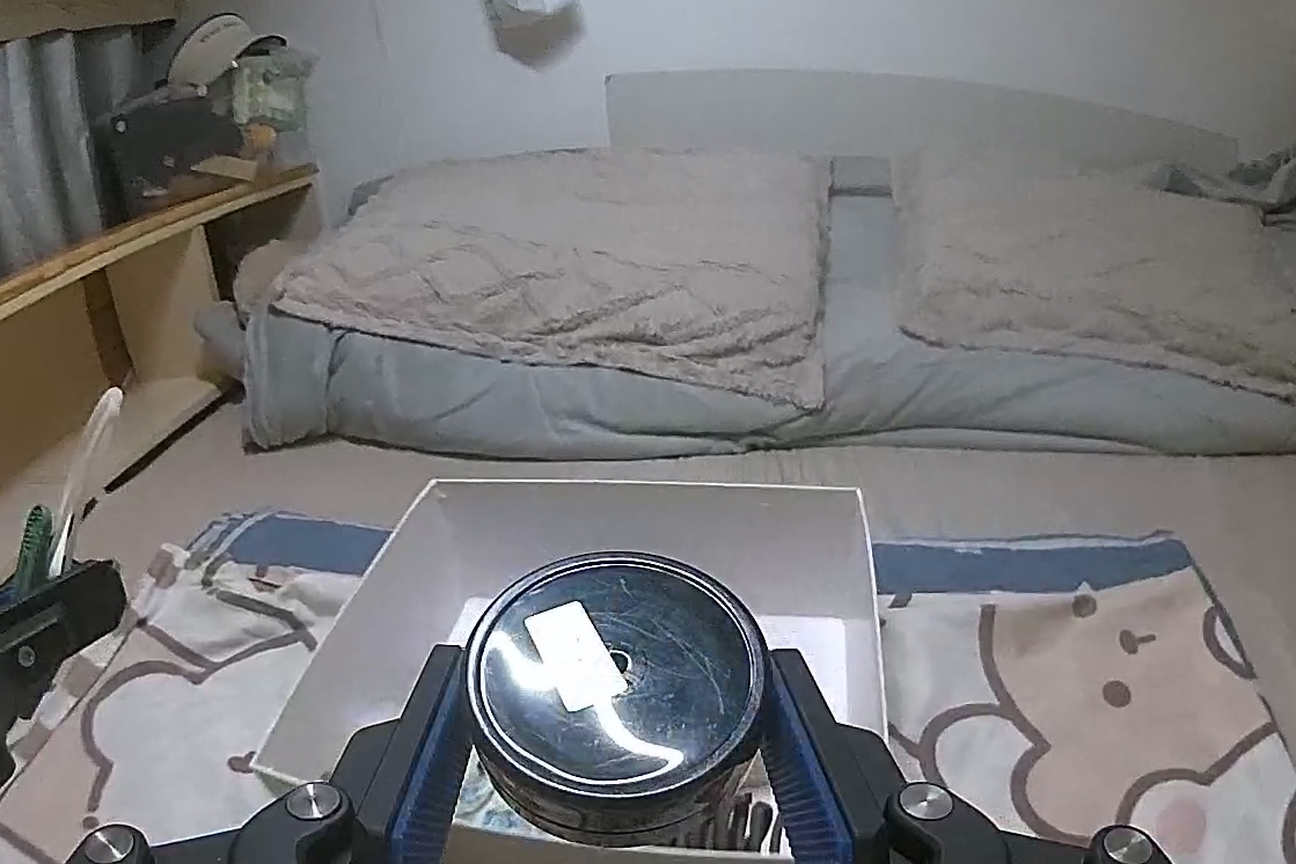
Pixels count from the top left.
Grasp planning: width of the black round tin?
Options: 23 millimetres | 43 millimetres
43 millimetres
Which is farther from the spot the photo was taken from, the black round tin or the box at pixel (789, 551)?
Options: the black round tin | the box
the box
